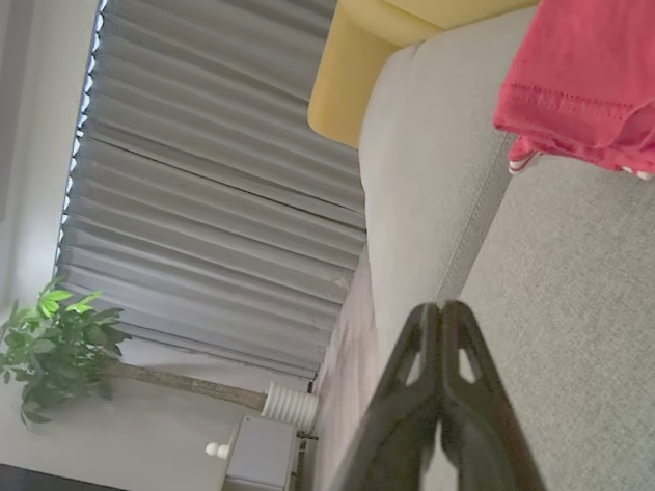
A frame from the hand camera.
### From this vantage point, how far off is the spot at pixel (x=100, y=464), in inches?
121.3in.

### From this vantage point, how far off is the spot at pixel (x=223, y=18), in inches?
138.1in.

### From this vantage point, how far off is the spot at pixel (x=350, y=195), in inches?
150.0in.

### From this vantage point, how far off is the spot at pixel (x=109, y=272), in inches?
162.1in.

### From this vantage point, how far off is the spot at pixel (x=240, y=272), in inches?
159.7in.

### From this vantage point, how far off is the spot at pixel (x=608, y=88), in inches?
6.4in.

